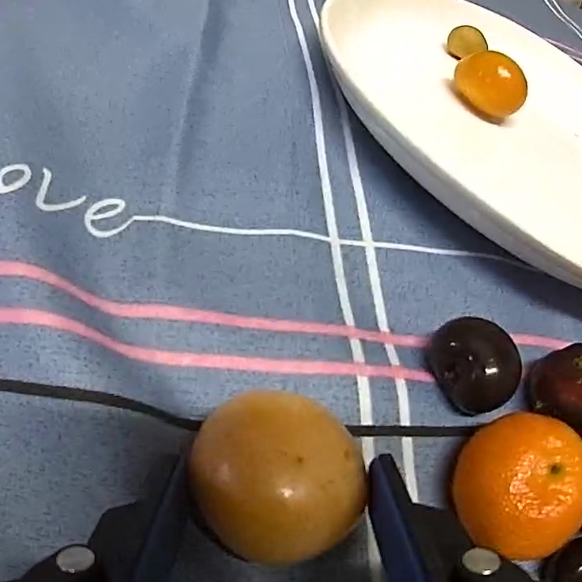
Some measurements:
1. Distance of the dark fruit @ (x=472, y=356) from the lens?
around 14.6 centimeters
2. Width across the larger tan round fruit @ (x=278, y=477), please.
around 4.0 centimeters
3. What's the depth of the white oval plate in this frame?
around 23.7 centimeters
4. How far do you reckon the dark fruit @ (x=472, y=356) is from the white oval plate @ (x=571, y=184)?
around 16.8 centimeters
